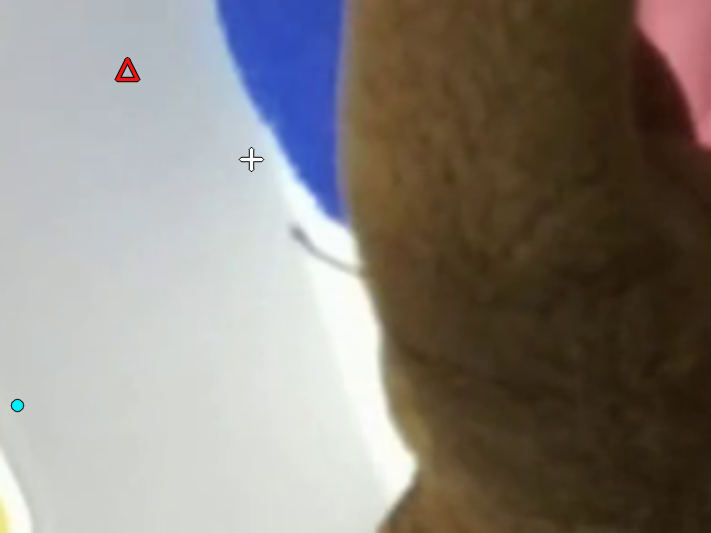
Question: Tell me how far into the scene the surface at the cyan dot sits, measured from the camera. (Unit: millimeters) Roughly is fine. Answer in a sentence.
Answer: The surface at the cyan dot sits 262 millimetres from the camera.

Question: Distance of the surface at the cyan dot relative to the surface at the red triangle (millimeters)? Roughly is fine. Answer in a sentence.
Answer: The estimated distance from the surface at the cyan dot to the surface at the red triangle is 69 millimetres.

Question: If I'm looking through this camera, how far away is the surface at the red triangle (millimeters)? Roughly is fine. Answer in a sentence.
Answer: The surface at the red triangle lies at roughly 284 millimetres from the camera.

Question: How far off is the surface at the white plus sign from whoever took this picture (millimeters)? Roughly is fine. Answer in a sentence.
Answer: The photo places the surface at the white plus sign at a depth of 308 millimetres.

